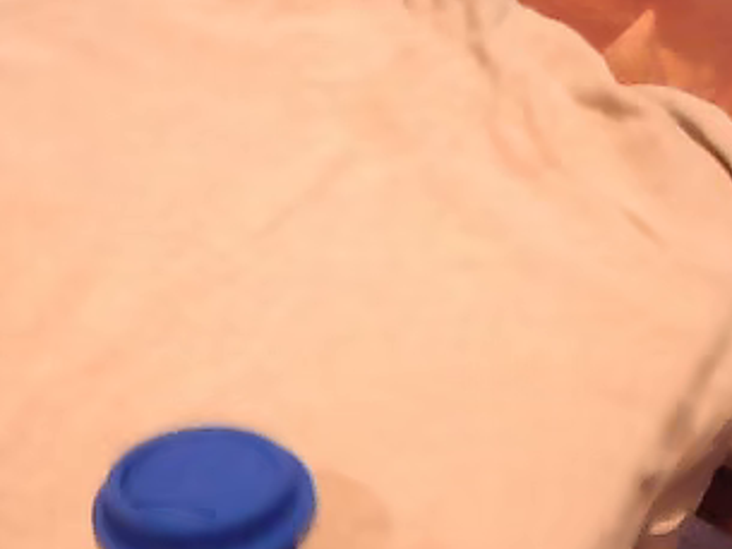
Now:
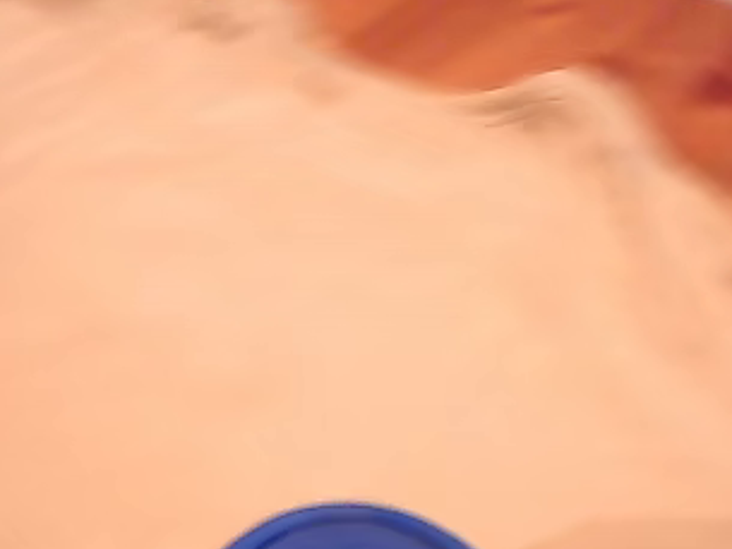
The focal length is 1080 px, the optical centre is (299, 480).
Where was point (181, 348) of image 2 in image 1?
out of view
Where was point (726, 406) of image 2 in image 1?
[581, 211]
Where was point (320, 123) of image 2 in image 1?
out of view
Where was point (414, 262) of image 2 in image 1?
[256, 92]
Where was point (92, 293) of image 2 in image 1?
out of view
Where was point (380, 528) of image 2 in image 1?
moved
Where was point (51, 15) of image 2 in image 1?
out of view
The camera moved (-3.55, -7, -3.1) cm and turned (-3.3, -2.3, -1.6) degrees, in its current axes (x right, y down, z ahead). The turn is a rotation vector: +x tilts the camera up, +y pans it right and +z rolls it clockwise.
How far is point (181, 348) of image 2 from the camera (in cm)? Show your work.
In image 1: out of view, so can't triangulate
Estimated depth ≈ 33.8 cm
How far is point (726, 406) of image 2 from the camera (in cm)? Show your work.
In image 1: (581, 211)
Lens distortion: small
Corrected for the turn = (581, 211) rotated by (3.3, 2.3, 1.6) degrees = (641, 149)
Shift in y = 149 − 406 = -257 px
Pixels from centre = 149 − 480 = -331 px
Depth = (focal length × move down − pixels from centre × move ahead) ÷ shift = (1080 × (-7) − (-331) × (-3.1)) ÷ (-257) = (-7560 − 1026.1) ÷ (-257) = -8586.1 ÷ (-257) = 33.4 cm
